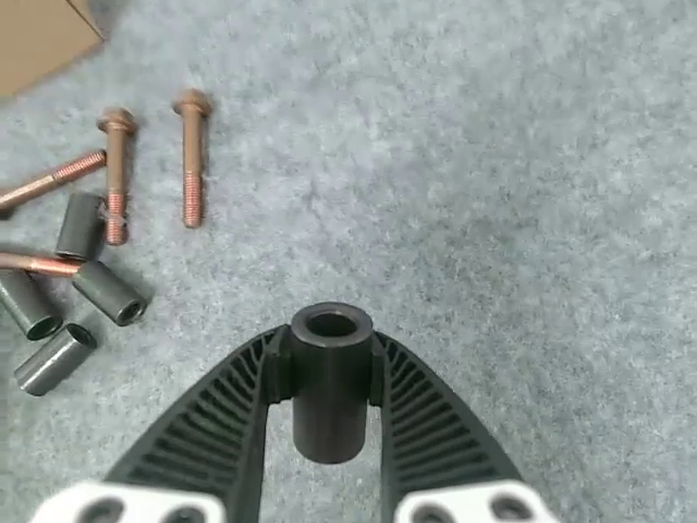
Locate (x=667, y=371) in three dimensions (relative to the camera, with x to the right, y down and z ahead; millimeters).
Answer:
(137, 48, 218)

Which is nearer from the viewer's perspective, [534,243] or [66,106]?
[534,243]

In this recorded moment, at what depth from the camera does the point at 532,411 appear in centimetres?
22.1

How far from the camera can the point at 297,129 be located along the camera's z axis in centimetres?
27.1

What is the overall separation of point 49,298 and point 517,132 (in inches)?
10.31

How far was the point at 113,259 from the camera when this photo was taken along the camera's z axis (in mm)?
264

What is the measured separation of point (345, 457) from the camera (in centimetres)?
13.5

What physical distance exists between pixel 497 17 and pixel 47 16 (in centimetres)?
24.2

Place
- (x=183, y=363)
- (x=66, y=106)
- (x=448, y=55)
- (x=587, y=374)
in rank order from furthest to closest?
(x=66, y=106), (x=448, y=55), (x=183, y=363), (x=587, y=374)

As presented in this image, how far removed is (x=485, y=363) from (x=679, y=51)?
0.194m

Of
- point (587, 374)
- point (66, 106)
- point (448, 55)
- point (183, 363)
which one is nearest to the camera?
point (587, 374)

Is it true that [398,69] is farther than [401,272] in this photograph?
Yes

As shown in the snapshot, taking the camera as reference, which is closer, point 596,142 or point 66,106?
point 596,142

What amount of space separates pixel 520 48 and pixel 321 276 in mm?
164

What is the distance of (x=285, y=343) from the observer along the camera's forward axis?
12.7 centimetres

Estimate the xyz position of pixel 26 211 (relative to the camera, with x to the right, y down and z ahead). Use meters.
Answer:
(-0.188, -0.028, 0.278)

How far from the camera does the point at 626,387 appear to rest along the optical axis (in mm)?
218

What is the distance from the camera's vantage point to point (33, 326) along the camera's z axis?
0.799ft

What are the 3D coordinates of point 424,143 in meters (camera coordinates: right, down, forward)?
(0.035, -0.063, 0.260)

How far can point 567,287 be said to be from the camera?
0.233m

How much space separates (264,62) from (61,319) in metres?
0.178

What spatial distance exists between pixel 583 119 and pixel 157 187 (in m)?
0.230

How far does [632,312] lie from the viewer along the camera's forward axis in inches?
8.92
